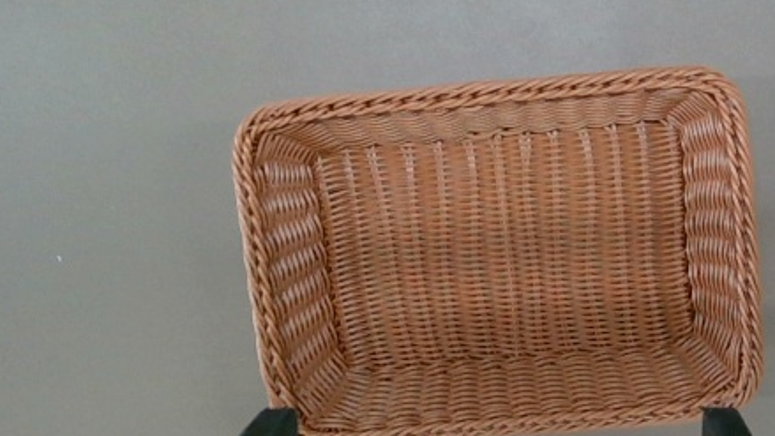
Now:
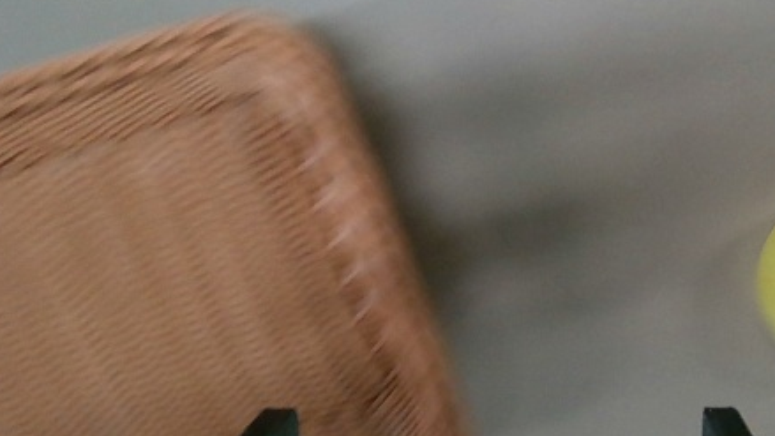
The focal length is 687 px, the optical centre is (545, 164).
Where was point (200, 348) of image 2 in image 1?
[578, 274]
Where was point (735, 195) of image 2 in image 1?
out of view
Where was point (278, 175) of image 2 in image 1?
[668, 171]
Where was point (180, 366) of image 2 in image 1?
[561, 283]
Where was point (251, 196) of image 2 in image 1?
[647, 180]
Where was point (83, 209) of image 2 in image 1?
[543, 162]
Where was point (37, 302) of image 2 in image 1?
[490, 216]
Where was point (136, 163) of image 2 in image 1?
[585, 141]
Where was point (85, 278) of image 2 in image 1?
[526, 207]
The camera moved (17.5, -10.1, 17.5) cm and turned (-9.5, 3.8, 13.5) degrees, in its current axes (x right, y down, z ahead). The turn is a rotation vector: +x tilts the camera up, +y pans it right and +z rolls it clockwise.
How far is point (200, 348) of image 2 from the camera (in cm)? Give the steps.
Same point in image 1: (578, 274)
Lens distortion: small
With the camera's turn undone = (578, 274) rotated by (9.5, -3.8, -13.5) degrees = (544, 155)
Disparity in x = 544 - 200 = 344 px
Pixels from centre = 544 - 545 = -1 px
Depth = (focal length * move right - pixels from centre * move ahead) / disparity = (687 * 17.5 - (-1) * 17.5) / 344 = (12022.5 - (-17.5)) / 344 = 12040 / 344 = 35.0 cm
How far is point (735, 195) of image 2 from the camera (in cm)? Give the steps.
Same point in image 1: out of view, so can't triangulate
Depth ~ 36.8 cm
